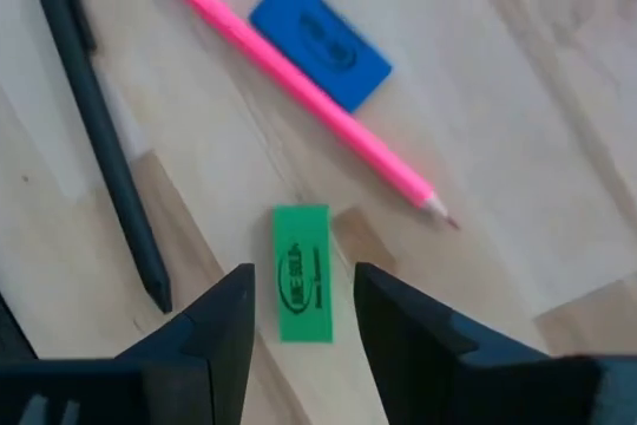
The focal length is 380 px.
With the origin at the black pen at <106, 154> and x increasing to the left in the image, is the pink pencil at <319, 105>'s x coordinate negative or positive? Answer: negative
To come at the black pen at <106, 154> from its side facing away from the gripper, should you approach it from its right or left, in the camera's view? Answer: left
